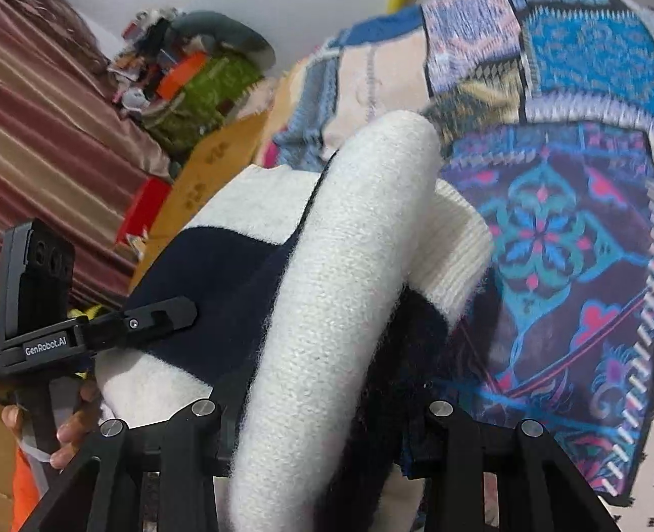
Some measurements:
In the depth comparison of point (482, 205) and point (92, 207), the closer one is point (482, 205).
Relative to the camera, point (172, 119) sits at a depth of 130.9 centimetres.
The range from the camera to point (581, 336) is 11.8 centimetres.
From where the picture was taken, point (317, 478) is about 6.0 centimetres away.
